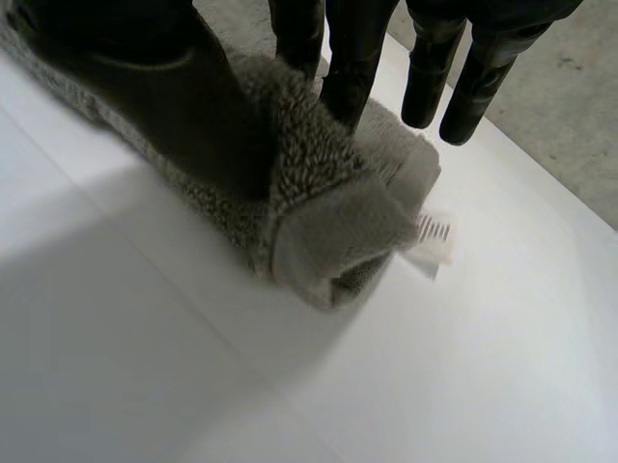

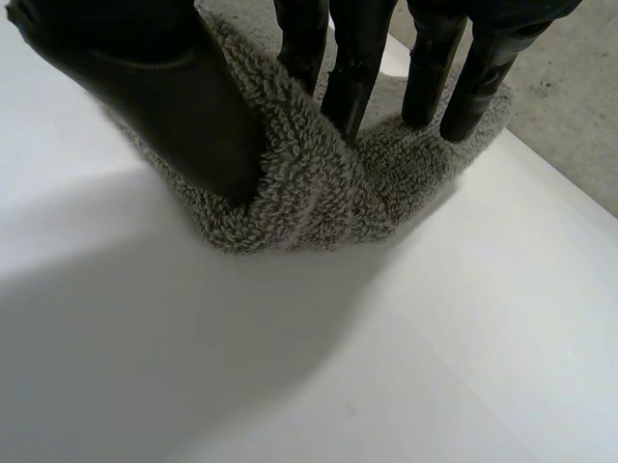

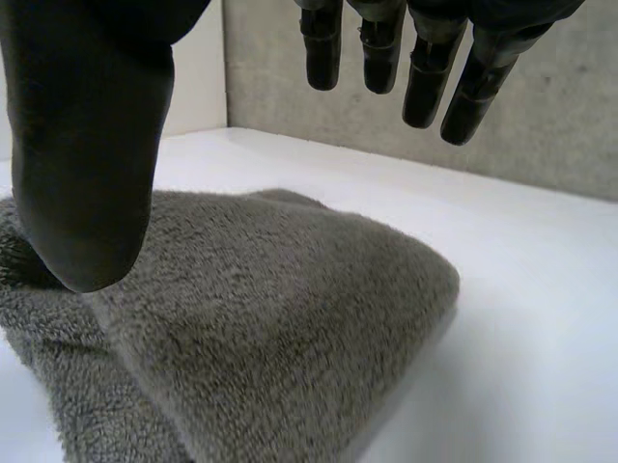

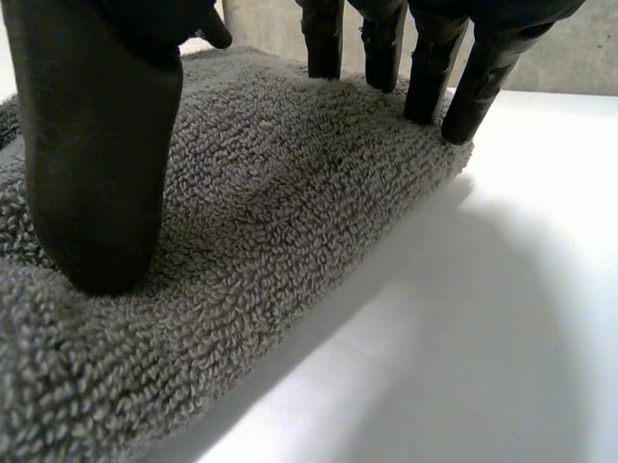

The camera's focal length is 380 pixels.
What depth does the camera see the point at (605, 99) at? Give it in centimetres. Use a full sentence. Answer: The camera's distance to the point at (605, 99) comes out to 44.8cm.
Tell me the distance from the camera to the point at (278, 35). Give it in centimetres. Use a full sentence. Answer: As far as I can tell, the point at (278, 35) is 75.9cm from the camera.
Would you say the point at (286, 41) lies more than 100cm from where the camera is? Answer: no
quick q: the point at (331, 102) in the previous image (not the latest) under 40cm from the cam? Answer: no
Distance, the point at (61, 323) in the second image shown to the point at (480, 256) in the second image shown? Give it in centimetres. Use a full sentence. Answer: Measured point to point, the point at (61, 323) in the second image shown and the point at (480, 256) in the second image shown are 30.6cm apart.
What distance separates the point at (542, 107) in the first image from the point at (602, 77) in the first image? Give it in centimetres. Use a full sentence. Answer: From the point at (542, 107) in the first image to the point at (602, 77) in the first image it is 6.7cm.
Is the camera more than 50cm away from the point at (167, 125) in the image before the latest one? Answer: yes
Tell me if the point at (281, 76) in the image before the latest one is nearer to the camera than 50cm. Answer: no
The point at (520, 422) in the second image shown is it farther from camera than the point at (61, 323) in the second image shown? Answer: yes
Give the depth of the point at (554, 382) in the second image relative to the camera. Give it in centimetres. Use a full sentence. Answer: The range from the camera to the point at (554, 382) in the second image is 27.9cm.
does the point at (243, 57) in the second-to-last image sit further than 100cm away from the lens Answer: no
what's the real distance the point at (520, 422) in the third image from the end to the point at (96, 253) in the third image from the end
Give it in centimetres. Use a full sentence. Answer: The real-world distance between the point at (520, 422) in the third image from the end and the point at (96, 253) in the third image from the end is approximately 28.0cm.
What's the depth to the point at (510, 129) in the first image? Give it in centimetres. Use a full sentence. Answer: The point at (510, 129) in the first image lies at roughly 52.8cm from the camera.
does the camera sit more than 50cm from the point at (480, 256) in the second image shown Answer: no
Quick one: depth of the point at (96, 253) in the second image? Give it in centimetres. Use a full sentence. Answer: Relative to the camera, the point at (96, 253) in the second image sits at a depth of 19.9cm.
